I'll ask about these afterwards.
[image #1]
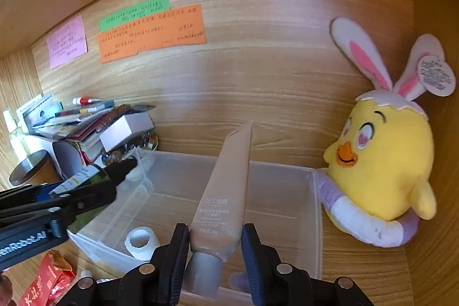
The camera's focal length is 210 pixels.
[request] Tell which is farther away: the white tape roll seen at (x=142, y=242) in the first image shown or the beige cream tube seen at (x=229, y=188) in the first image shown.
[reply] the white tape roll
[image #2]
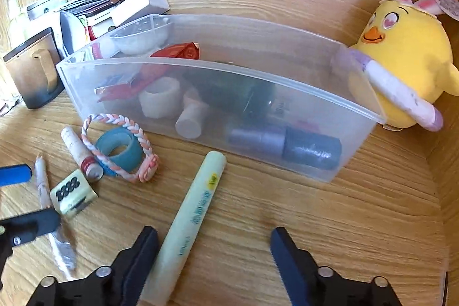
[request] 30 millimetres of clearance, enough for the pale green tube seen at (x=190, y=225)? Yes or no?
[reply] yes
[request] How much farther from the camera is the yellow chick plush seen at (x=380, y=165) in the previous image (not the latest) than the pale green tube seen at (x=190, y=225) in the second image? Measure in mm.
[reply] 32 millimetres
